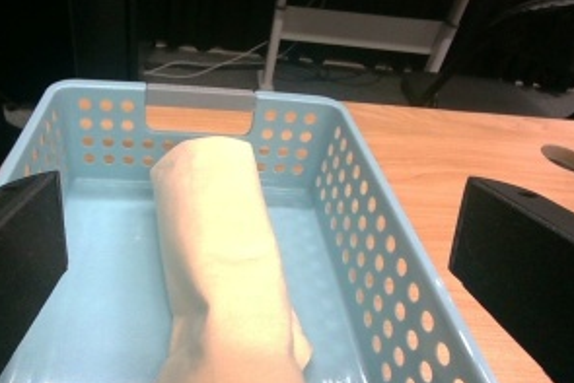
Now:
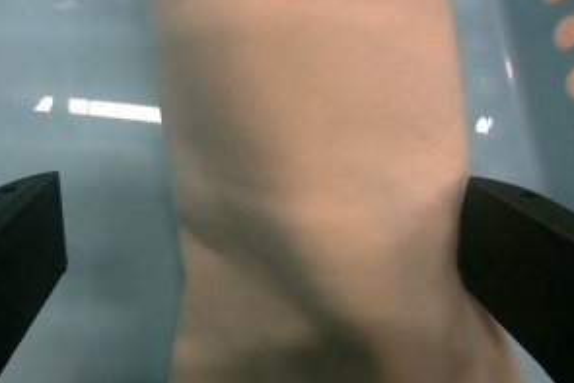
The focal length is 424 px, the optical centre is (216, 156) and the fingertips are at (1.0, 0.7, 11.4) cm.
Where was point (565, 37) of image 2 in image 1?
[351, 277]
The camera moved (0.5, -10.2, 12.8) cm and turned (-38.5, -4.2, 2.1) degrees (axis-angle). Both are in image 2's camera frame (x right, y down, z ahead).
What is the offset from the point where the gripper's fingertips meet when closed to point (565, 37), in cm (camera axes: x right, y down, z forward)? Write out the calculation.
Same point in image 1: (351, 277)
Lens distortion: small
With the camera's turn undone = (351, 277) rotated by (38.5, 4.2, -2.1) degrees = (393, -27)
Shift in x = 393 − 565 = -172 px
Pixels from centre = 393 − 216 = 177 px
Depth = (focal length × move right − pixels from centre × move ahead) / shift = (424 × 0.5 − 177 × 12.8) / (-172) = (212 − 2265.6) / (-172) = -2053.6 / (-172) = 11.9 cm
Right of the camera = (x − centre x) × depth / focal length = (565 − 216) × 11.9 / 424 = 9.8 cm
Down from the camera = (y − centre y) × depth / focal length = (37 − 156) × 11.9 / 424 = -3.3 cm
From the fingertips = (right, down, depth) − fingertips = (9.8, -3.3, 11.9) − (1.0, 0.7, 11.4) = (8.8, -4.0, 0.5) cm
Would the fingertips close on that exact spot? no
